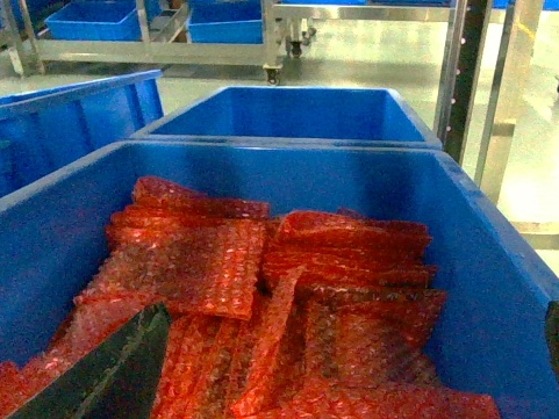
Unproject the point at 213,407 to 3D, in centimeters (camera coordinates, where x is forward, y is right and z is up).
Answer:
(26.7, -3.7, -11.3)

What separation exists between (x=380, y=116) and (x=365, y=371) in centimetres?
69.0

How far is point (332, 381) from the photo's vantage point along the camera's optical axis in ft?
0.989

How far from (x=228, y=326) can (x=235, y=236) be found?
97 millimetres

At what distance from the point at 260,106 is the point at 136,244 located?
579 mm

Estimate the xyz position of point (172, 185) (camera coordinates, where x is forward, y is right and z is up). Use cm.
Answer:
(47.3, -10.5, 2.4)

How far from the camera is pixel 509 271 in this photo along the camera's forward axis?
0.806 ft

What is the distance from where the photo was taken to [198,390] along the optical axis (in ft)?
0.915

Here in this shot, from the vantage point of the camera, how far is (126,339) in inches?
3.36

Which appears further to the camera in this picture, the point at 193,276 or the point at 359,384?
the point at 193,276

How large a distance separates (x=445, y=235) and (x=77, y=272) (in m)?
0.305

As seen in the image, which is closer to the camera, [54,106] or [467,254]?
[467,254]

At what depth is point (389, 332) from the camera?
0.371 meters

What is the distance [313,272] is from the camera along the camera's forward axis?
1.249 feet

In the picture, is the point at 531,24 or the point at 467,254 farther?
the point at 531,24

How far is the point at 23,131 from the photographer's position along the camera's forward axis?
572 millimetres

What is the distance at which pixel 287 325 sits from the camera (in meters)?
0.331

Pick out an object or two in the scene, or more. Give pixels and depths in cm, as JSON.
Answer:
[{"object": "steel post", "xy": [479, 45], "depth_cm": 69.2}]
